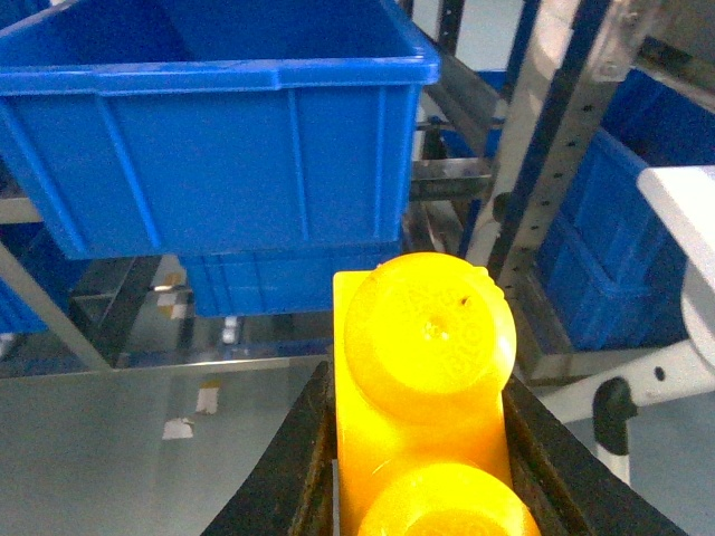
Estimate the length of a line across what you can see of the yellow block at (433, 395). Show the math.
True size ≈ 2.8 cm
Edges: (335, 400), (501, 393)
Size in pixels = √((501 − 335)² + (400 − 393)²) = 166 px
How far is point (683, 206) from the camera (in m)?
0.459
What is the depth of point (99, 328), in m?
0.777
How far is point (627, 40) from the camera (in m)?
0.456
